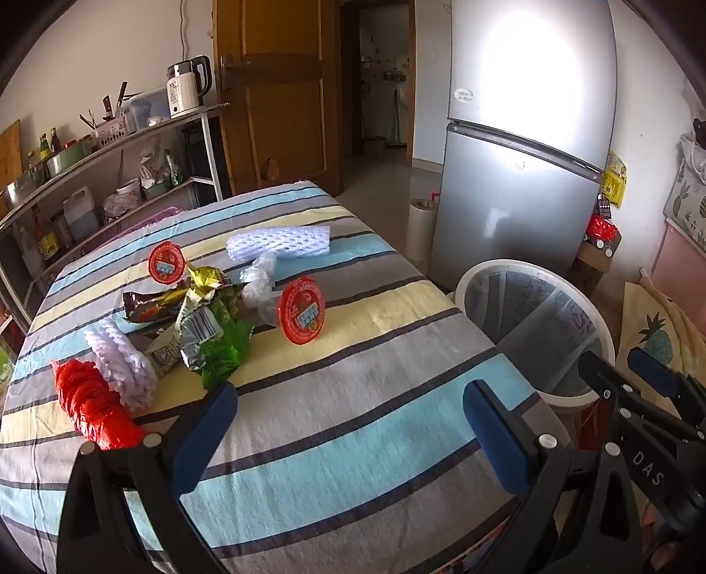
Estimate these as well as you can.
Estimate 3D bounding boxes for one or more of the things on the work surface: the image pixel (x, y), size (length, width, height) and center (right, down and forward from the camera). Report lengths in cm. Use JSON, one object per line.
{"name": "green snack wrapper", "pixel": [213, 341], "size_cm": [11.5, 4.8, 6.3], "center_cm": [-10.8, 0.8, 18.9]}

